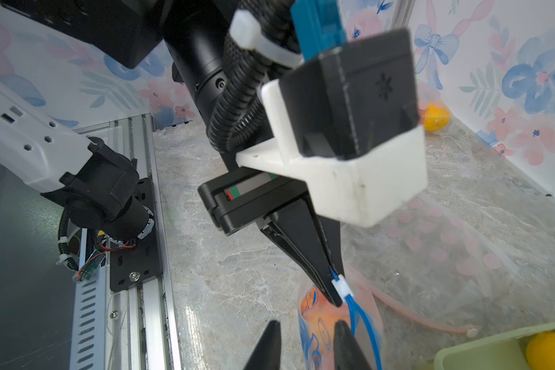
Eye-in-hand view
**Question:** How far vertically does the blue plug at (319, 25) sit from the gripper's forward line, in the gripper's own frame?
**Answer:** up by 10.0 centimetres

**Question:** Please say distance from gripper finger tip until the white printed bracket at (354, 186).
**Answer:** roughly 6.6 centimetres

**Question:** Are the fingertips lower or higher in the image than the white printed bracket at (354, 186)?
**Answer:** lower

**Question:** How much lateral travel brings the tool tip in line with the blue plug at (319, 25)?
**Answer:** right by 0.2 centimetres

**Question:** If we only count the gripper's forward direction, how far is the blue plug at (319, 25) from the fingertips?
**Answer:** roughly 0.9 centimetres

